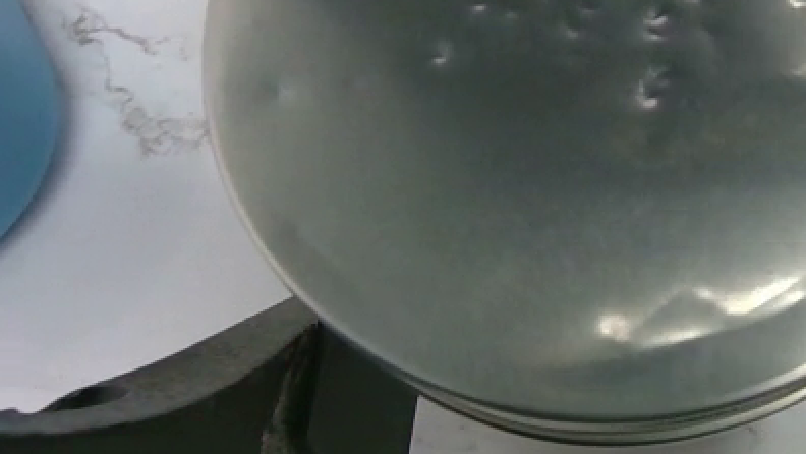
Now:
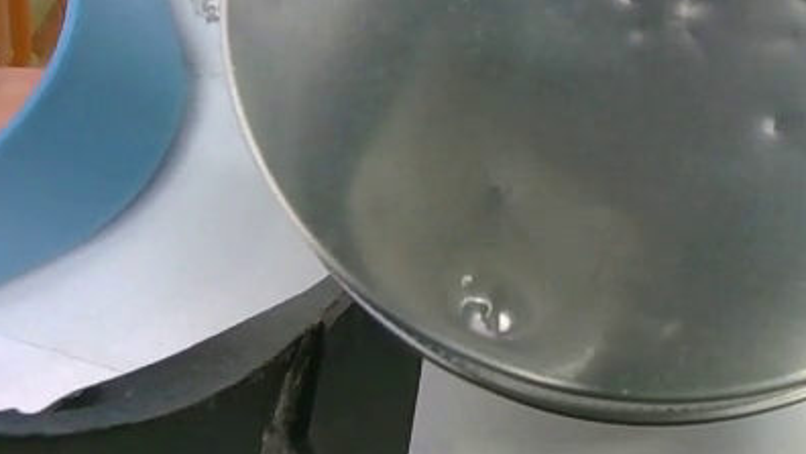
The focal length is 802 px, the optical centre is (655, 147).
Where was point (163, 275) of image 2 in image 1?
[57, 288]
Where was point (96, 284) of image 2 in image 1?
out of view
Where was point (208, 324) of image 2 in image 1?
[105, 327]
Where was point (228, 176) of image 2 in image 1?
[114, 185]
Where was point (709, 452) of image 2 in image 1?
hidden
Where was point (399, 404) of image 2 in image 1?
on the gripper
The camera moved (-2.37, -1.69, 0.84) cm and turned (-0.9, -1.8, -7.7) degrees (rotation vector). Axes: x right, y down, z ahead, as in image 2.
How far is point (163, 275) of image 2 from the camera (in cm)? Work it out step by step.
In image 1: (57, 288)
Lens distortion: too large to triangulate
Estimated depth ≈ 17.1 cm
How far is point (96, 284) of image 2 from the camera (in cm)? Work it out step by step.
In image 1: out of view, so can't triangulate
Estimated depth ≈ 17.1 cm
